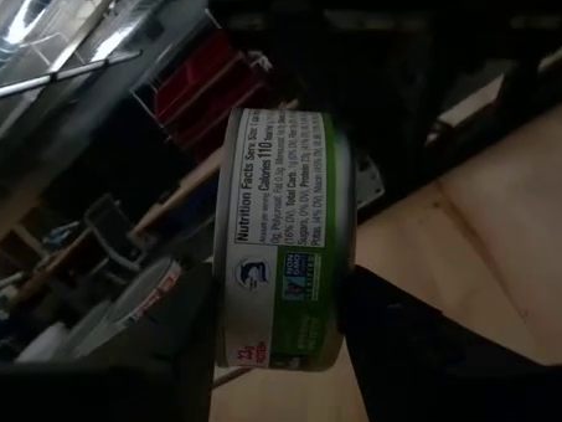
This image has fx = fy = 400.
the on-edge label wall located at (278, 324) observed depth: 0.10 meters.
Euclidean distance the spot at (113, 212) to the on-edge label wall located at (278, 324): 3.71 meters.
straight-line distance the spot at (57, 287) to the spot at (201, 219): 1.33 meters.
viewer distance to the spot at (201, 219): 3.50 meters.
viewer distance to the spot at (231, 230): 0.10 meters.
the spot at (113, 212) camera depth: 3.49 meters.
